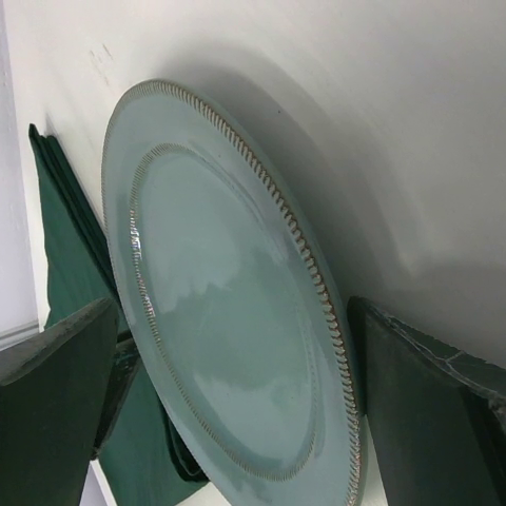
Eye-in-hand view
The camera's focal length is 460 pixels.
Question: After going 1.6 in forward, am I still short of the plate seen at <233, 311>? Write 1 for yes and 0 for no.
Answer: 0

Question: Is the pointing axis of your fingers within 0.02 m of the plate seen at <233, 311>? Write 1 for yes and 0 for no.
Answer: 0

